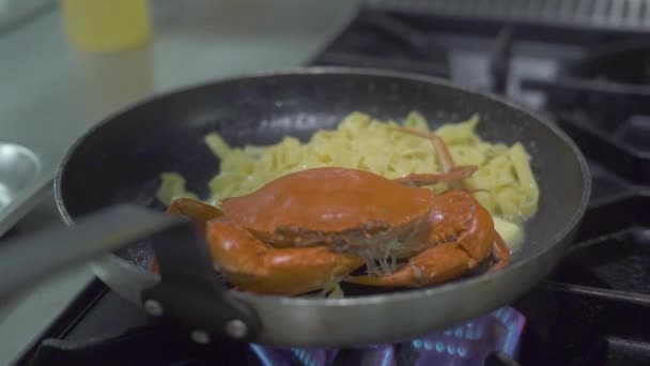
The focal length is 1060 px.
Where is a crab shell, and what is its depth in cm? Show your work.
Pixel: (335, 212)
Edge pixels: (221, 208), (427, 216)
Size in pixels = sqrt((427 - 221)**2 + (216 - 208)**2) = 206 px
True size ~ 11.0 cm
Distance from the camera = focal length * true size / size in pixels = 1060 * 11.0 / 206 = 56.6 cm
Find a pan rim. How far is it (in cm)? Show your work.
Pixel: (366, 298)
Edge pixels: (58, 169), (588, 199)
Size in pixels = sqrt((588 - 58)**2 + (199 - 169)**2) = 531 px
True size ~ 25.3 cm
Distance from the camera = focal length * true size / size in pixels = 1060 * 25.3 / 531 = 50.5 cm
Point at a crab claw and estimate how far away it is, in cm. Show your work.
Pixel: (448, 246)
Edge pixels: (354, 283), (491, 218)
Size in pixels = sqrt((491 - 354)**2 + (283 - 218)**2) = 152 px
True size ~ 8.4 cm
Distance from the camera = focal length * true size / size in pixels = 1060 * 8.4 / 152 = 58.6 cm
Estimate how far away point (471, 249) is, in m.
0.58
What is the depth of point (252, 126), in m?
0.77
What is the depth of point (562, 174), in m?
0.66
